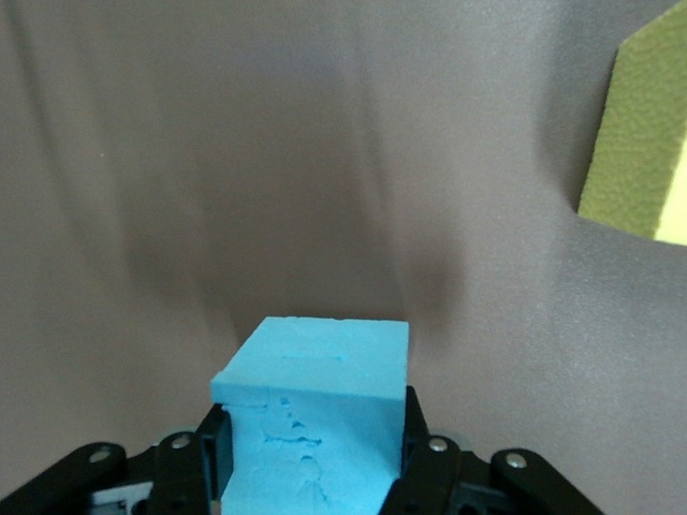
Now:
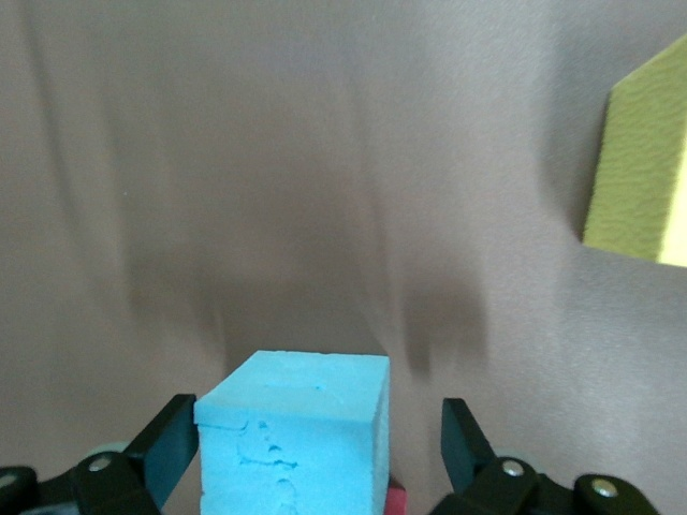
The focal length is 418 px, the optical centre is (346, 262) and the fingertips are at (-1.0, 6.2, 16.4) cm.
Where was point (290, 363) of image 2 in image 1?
[304, 330]
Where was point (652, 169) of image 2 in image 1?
[655, 138]
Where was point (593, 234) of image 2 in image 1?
[588, 205]
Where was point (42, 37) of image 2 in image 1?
out of view
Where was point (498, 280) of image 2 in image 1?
[489, 250]
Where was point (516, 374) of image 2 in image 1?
[503, 346]
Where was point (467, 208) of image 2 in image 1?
[459, 175]
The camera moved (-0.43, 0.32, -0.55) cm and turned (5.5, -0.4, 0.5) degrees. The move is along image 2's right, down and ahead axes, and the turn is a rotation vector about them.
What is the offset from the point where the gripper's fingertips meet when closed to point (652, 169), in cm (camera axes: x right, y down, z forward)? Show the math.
Same point in image 1: (655, 138)
Lens distortion: small
Without the rotation = (655, 138) rotated by (-5.5, 0.4, -0.5) degrees = (651, 177)
Shift in y = 177 - 169 = 8 px, too small to triangulate
Depth ≈ 11.4 cm
Right of the camera ≈ 8.5 cm
Down from the camera ≈ -2.6 cm
From the fingertips = (right, down, depth) - fingertips = (8.5, -2.6, 11.4) - (-1.0, 6.2, 16.4) = (9.5, -8.8, -5.0) cm
If I closed now, would that point be between the fingertips? no
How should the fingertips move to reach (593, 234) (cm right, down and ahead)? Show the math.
Same point in image 1: (588, 205)
Lens distortion: small
Without the rotation = (588, 205) rotated by (-5.5, 0.4, -0.5) degrees = (589, 243)
Shift in y = 243 - 234 = 9 px, too small to triangulate
Depth ≈ 15.1 cm
Right of the camera = (x - centre x) × depth / focal length = (593 - 346) × 15.1 / 418 = 8.9 cm
Down from the camera = (y - centre y) × depth / focal length = (234 - 262) × 15.1 / 418 = -1.0 cm
From the fingertips = (right, down, depth) - fingertips = (8.9, -1.0, 15.1) - (-1.0, 6.2, 16.4) = (9.9, -7.2, -1.3) cm
If I closed now, would that point be between the fingertips? no
